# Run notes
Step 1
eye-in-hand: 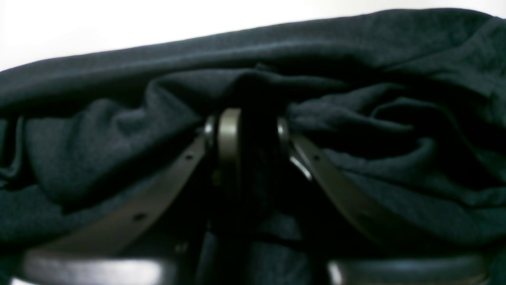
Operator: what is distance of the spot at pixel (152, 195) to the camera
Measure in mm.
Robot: Its depth is about 65 mm.
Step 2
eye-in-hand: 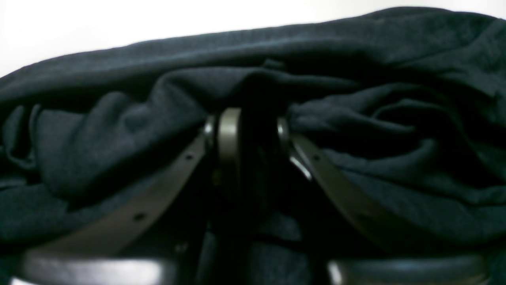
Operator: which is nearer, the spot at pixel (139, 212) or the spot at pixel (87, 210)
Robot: Closer: the spot at pixel (139, 212)
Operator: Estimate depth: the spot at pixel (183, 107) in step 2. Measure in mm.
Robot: Close to 117 mm.
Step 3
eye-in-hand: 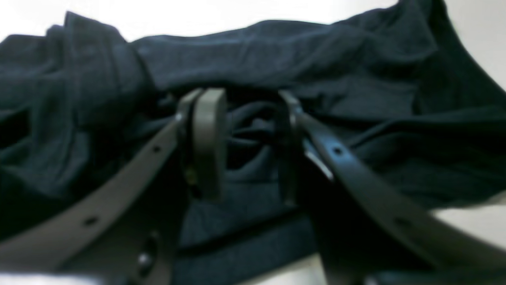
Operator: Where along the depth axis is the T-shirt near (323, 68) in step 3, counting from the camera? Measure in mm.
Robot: 213 mm.
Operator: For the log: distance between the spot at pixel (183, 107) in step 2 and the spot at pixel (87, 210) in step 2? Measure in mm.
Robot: I'd say 78 mm.
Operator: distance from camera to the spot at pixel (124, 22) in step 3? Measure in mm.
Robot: I'd say 238 mm.
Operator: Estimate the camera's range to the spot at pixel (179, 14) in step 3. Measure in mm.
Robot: I'd say 244 mm.
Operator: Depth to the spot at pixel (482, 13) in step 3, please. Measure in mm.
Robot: It's roughly 270 mm from the lens.
